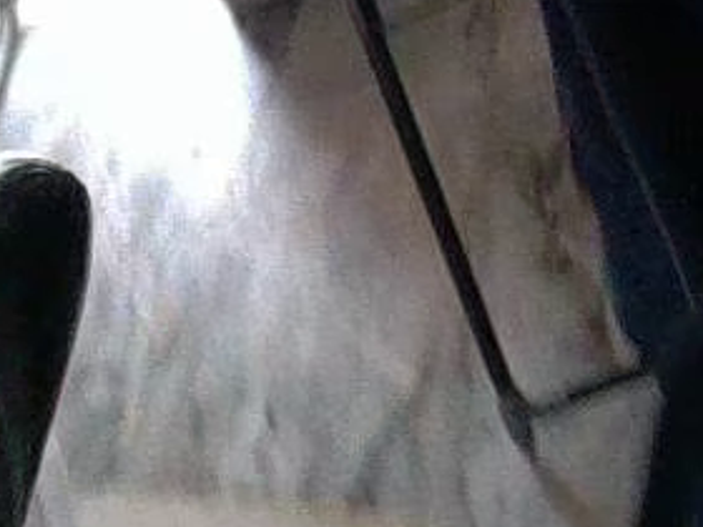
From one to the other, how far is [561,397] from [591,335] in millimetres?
92

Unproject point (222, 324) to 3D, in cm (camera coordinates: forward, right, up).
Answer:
(105.3, -13.1, -6.1)

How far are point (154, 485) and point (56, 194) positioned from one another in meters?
0.904

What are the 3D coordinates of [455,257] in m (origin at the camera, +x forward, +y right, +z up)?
(0.782, 0.080, 0.006)

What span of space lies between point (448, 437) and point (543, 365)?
0.106 metres

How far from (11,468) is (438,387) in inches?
33.82

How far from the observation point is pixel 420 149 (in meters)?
0.745

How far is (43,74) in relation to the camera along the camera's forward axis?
57.48 inches

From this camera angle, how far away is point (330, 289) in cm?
103.6

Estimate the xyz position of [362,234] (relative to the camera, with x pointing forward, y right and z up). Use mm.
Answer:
(1070, 12, 31)

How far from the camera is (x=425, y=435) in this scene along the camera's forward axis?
0.906 m

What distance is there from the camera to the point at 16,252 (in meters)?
0.081

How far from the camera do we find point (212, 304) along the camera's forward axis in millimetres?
1074

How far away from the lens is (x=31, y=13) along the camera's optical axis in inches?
62.50

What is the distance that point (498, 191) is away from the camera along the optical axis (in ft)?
3.448

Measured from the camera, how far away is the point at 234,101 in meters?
1.282
